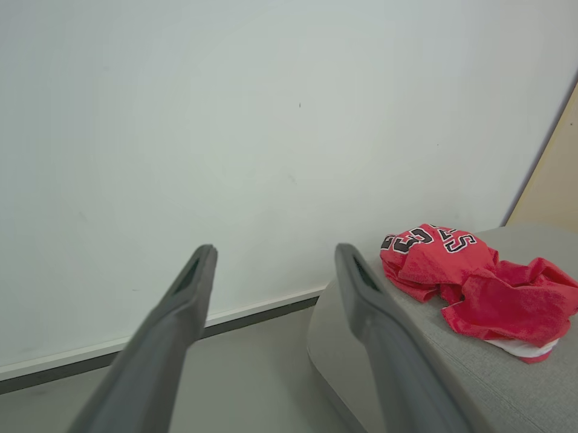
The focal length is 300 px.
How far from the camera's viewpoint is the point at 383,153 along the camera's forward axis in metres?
0.83

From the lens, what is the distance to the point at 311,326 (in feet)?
2.09

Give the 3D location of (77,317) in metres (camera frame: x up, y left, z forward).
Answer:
(-0.199, 0.415, 0.532)

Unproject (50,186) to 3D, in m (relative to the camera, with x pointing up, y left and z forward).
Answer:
(0.048, 0.373, 0.429)

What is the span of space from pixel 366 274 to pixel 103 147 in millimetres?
501

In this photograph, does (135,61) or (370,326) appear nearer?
(370,326)

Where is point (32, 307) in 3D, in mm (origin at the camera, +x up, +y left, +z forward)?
(-163, 462, 478)

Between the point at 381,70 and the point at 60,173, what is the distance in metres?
0.69

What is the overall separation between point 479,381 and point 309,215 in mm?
490

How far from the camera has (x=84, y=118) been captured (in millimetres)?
424

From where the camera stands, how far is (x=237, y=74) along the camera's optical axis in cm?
52.9

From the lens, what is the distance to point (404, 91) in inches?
30.50

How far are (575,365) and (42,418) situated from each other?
2.912 ft

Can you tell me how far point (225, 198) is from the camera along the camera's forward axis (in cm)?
61.8

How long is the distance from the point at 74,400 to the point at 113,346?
0.12 m

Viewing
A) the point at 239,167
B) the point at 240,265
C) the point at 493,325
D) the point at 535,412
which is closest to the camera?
the point at 535,412

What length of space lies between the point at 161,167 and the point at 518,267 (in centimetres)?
60.0

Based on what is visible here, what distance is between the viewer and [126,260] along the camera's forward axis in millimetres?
547

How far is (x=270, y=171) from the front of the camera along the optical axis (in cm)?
65.3

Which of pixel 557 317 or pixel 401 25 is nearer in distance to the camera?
pixel 557 317

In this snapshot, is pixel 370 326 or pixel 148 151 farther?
pixel 148 151

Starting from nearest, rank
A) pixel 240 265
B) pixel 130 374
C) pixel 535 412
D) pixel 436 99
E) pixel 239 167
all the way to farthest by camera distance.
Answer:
1. pixel 130 374
2. pixel 535 412
3. pixel 239 167
4. pixel 240 265
5. pixel 436 99

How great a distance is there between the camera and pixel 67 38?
0.38 metres
